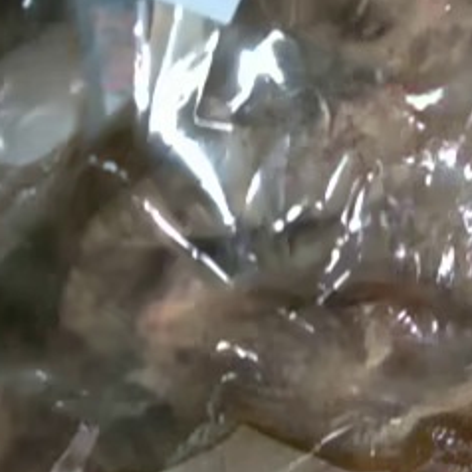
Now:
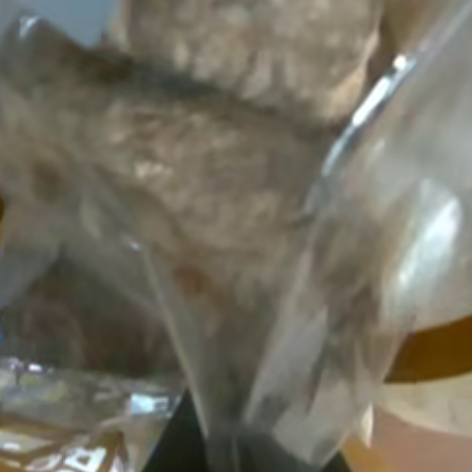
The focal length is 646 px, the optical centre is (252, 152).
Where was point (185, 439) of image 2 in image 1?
on the gripper
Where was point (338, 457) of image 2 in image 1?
on the gripper
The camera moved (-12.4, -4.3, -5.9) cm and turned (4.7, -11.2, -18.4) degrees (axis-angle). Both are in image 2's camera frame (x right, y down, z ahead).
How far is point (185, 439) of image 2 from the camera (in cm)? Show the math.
In image 1: it moves with the camera, so can't triangulate
Depth by eye ≈ 6.8 cm
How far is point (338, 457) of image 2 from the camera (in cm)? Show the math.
In image 1: it moves with the camera, so can't triangulate
Depth by eye ≈ 6.5 cm
